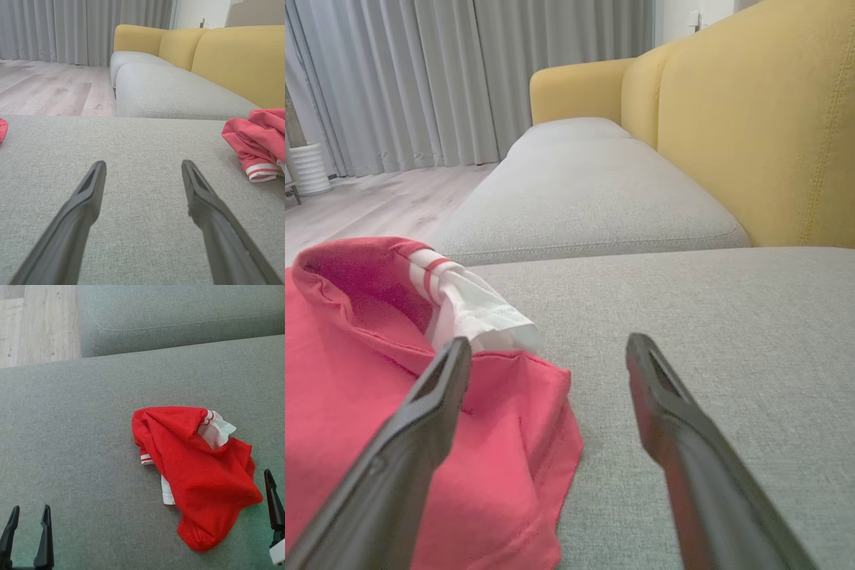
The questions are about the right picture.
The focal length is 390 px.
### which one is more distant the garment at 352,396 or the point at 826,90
The point at 826,90 is farther.

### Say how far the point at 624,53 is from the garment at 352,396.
Around 3.75 metres.

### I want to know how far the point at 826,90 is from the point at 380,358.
Somewhere around 0.60 metres.

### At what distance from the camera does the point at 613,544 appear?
Maybe 0.16 metres.

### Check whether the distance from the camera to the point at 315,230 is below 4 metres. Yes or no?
yes

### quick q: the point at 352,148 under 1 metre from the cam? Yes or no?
no

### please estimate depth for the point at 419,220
It's 2.07 metres away.

